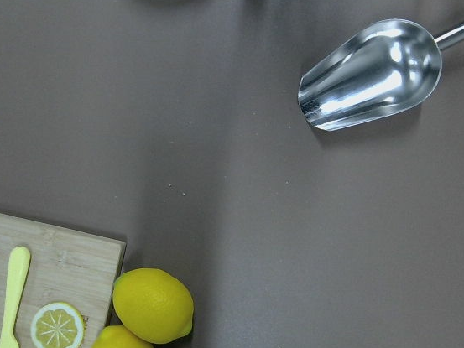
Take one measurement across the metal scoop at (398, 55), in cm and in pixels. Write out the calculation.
Real span: about 9.5 cm
Edge pixels: (388, 19), (414, 106)
Span in the image = sqrt((414 - 388)^2 + (106 - 19)^2) = 91 px
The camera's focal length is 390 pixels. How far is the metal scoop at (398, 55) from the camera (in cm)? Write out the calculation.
Distance = focal length * real span / span in the image = 390 * 9.5 / 91 = 40.7 cm
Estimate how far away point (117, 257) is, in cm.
42.5
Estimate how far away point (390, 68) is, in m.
0.416
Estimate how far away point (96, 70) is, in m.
0.462
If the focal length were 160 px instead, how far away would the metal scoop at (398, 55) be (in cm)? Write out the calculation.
Distance = focal length * real span / span in the image = 160 * 9.5 / 91 = 16.7 cm
